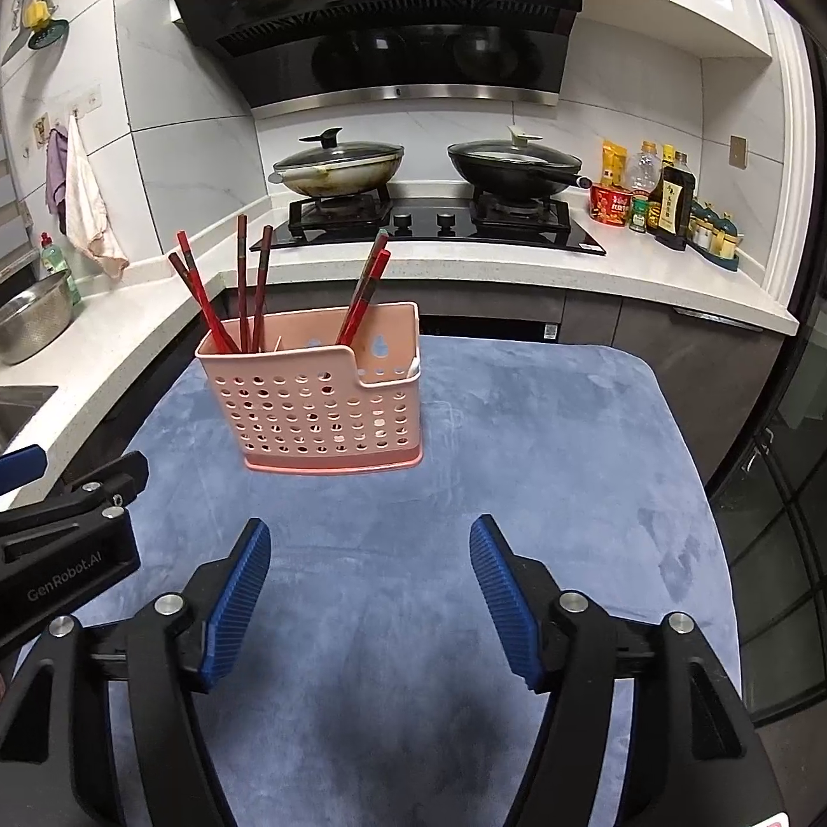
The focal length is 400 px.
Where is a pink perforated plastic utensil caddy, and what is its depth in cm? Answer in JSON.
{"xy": [312, 406], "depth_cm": 33.4}
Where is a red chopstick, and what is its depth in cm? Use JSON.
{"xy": [383, 254], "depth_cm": 23.9}
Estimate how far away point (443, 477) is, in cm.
37.6
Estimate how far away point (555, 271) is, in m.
0.605
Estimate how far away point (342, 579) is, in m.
0.312
